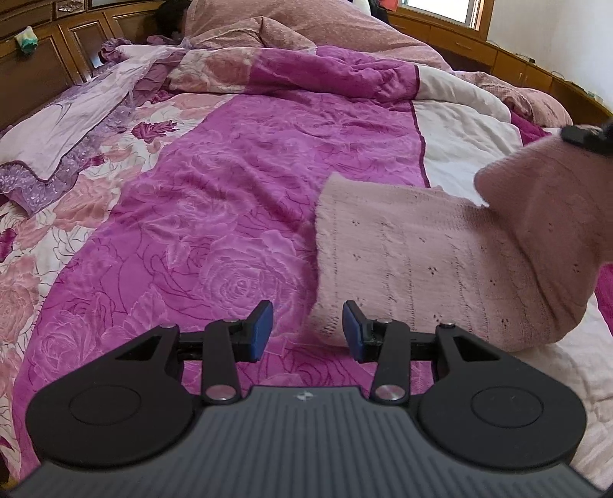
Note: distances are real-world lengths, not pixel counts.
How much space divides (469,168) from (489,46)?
2.181 m

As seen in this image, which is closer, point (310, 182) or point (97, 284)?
point (97, 284)

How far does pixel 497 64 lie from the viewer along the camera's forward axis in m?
1.627

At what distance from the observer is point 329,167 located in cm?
40.5

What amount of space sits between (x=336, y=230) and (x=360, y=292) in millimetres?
73

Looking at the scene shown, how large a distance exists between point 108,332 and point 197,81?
2.037 ft

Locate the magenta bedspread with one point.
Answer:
[229,214]

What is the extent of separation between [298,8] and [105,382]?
1129 millimetres

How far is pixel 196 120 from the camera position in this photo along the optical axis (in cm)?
50.3

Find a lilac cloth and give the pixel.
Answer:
[69,126]

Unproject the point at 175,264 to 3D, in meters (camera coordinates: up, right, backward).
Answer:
(-0.023, -0.128, -0.259)

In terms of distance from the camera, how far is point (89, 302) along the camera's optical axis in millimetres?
212

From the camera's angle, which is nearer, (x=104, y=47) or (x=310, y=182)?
(x=310, y=182)

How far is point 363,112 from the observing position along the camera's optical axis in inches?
21.78

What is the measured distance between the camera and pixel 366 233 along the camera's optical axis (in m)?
0.286

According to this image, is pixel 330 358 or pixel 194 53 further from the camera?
pixel 194 53

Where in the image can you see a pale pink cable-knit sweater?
(421,261)

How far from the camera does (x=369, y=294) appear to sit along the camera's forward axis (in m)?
0.224

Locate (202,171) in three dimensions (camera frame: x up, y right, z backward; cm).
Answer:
(9.5, -14.3, -36.8)

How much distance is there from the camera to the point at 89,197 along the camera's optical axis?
0.303 metres
